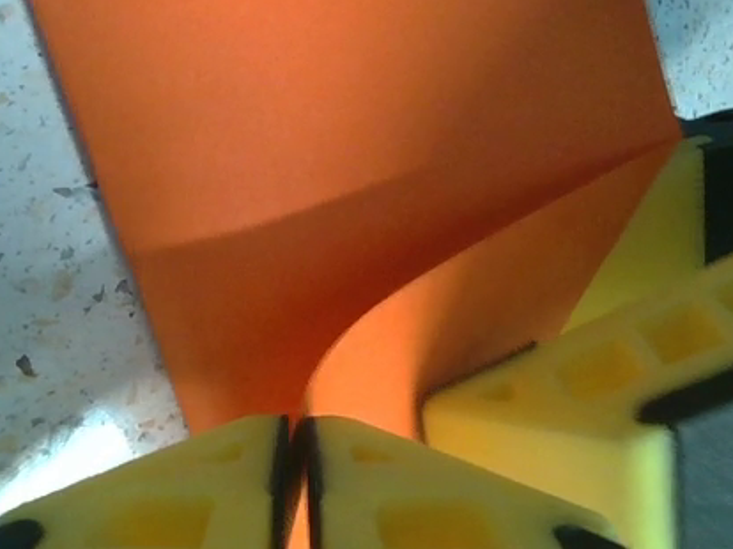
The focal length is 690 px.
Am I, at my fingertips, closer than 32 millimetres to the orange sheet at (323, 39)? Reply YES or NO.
NO
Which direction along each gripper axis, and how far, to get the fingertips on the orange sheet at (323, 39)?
right: 4 millimetres; up: 42 millimetres; forward: 53 millimetres
